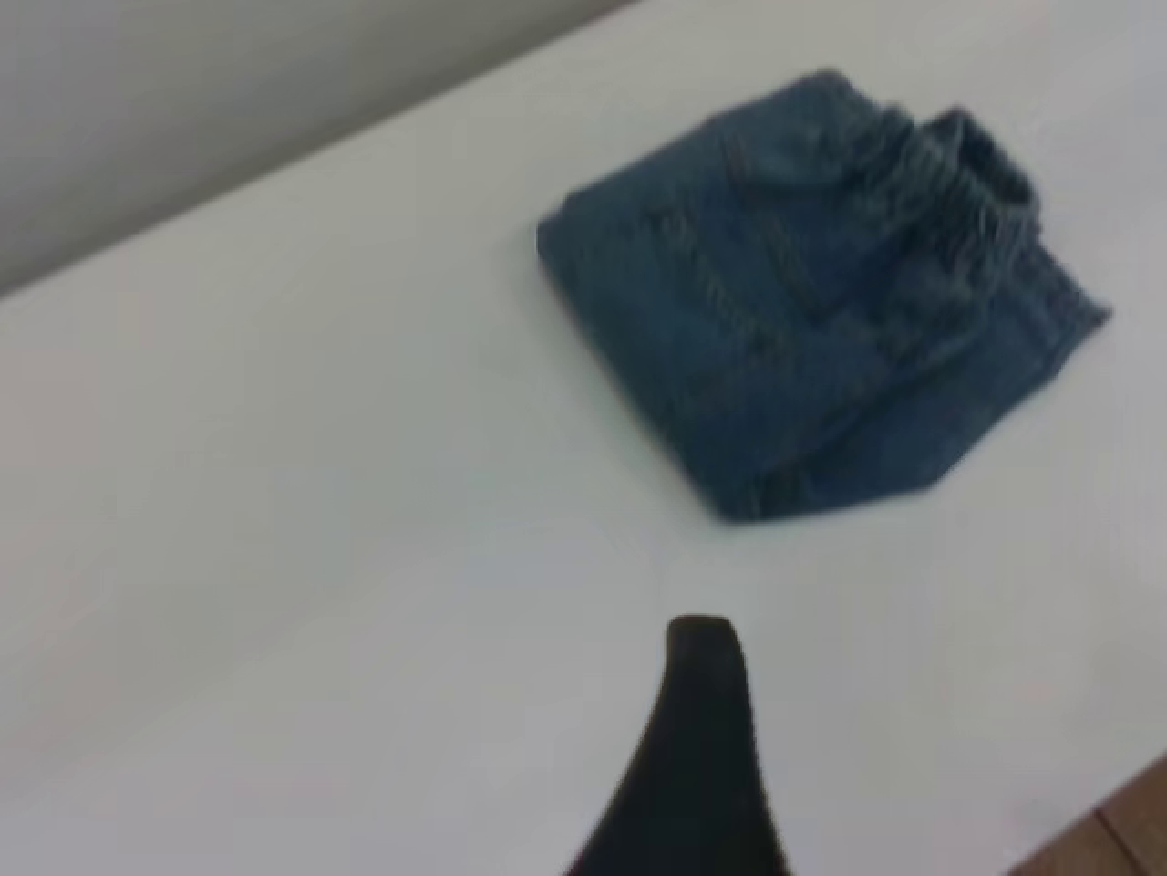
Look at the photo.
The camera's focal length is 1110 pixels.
the pants at (803, 292) broader than 21 inches
True or false?
false
What's the camera depth reading for the pants at (803, 292)? (in inches) Roughly is fine.
approx. 25 inches
